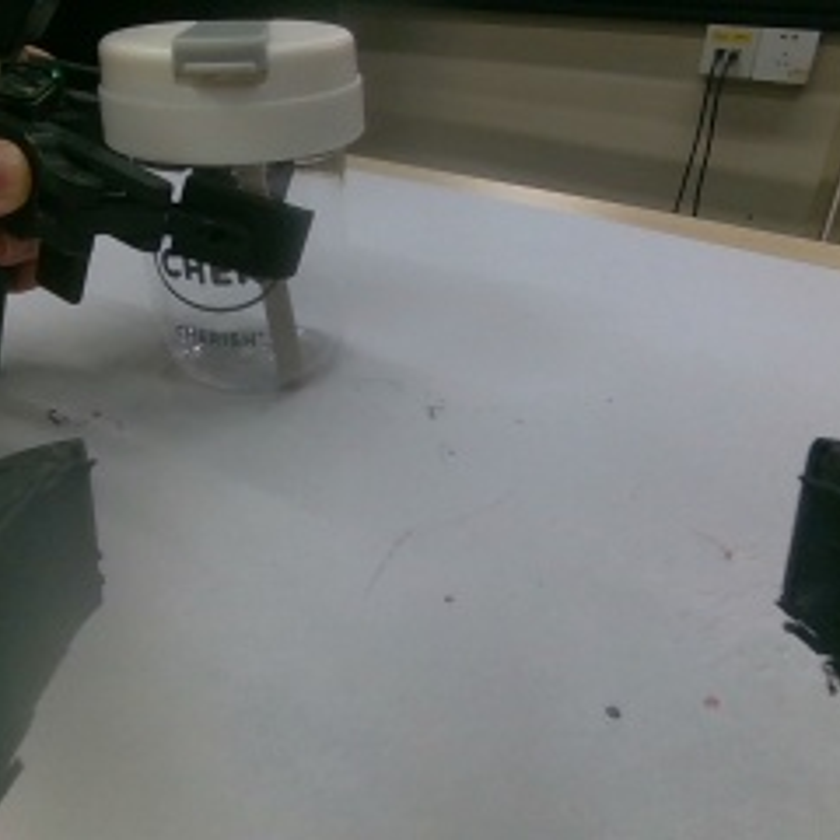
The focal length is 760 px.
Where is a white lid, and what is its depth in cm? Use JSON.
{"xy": [229, 96], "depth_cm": 20.8}
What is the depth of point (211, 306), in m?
0.25
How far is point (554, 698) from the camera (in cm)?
16.8
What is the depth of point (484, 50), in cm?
147.3
